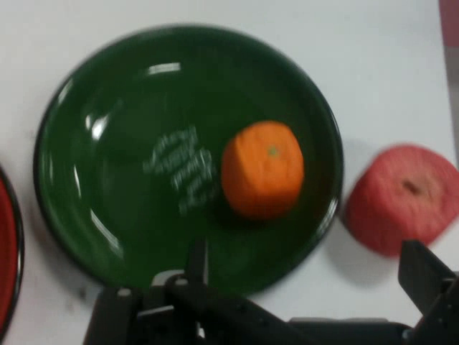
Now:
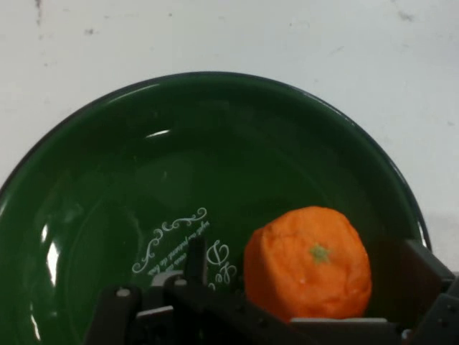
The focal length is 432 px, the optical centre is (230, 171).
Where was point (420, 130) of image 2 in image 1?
[349, 79]
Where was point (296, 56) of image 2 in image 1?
[263, 19]
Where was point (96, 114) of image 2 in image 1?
[116, 53]
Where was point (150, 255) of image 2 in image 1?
[156, 158]
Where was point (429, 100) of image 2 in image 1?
[358, 57]
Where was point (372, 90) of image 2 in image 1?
[318, 49]
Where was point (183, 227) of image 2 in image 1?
[178, 137]
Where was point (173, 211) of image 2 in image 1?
[171, 128]
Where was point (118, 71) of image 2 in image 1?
[124, 22]
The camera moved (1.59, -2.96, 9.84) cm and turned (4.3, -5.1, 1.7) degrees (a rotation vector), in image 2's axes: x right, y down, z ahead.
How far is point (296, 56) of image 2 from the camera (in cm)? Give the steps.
Same point in image 1: (263, 19)
Lens distortion: small
Corrected for the turn = (263, 19) rotated by (-4.3, 5.1, -1.7) degrees = (297, 52)
Parallax in y = 52 - 56 = -4 px, too small to triangulate
Depth by eye ≈ 30.9 cm
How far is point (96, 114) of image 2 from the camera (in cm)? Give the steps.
Same point in image 1: (116, 53)
Lens distortion: small
Corrected for the turn = (116, 53) rotated by (-4.3, 5.1, -1.7) degrees = (155, 92)
Parallax in x = 155 - 96 = 59 px
Pixels from centre = 155 - 230 = -75 px
Depth = (focal length · move right - pixels from centre · move ahead) / parallax = (432 · 1.59 - (-75) · 9.84) / 59 = (686.88 - (-738)) / 59 = 1424.88 / 59 = 24.2 cm
